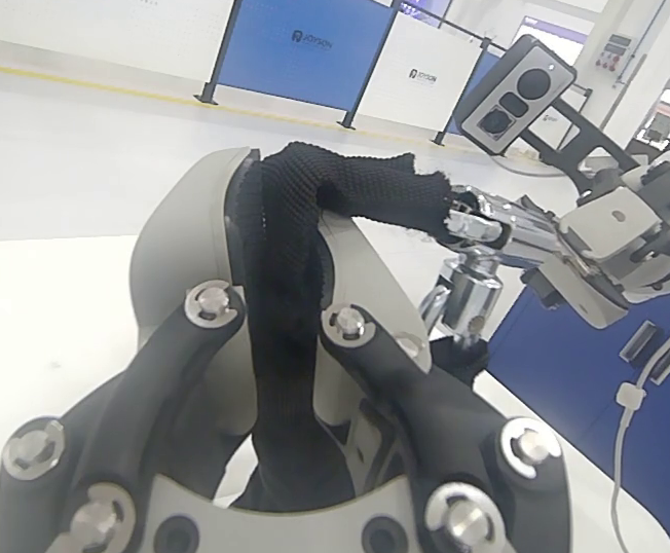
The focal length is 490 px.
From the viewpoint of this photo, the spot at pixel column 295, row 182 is 11 cm away.
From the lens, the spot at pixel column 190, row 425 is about 9 cm away.
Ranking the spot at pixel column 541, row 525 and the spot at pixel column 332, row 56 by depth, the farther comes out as the spot at pixel column 332, row 56.
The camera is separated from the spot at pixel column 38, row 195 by 170 cm.
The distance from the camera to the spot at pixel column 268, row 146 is 315 cm.
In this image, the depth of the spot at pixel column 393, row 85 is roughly 415 cm.
